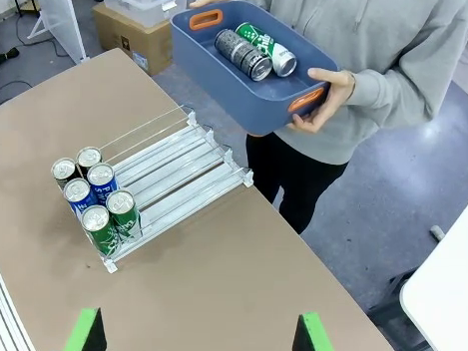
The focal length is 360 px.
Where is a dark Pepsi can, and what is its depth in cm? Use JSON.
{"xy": [101, 177], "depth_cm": 66.0}
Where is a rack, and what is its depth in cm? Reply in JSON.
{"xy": [175, 171], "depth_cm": 83.0}
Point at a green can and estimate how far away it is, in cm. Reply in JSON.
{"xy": [283, 60], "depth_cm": 59.2}
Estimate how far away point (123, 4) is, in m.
1.933
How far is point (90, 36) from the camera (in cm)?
250.9
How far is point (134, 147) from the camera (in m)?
0.872
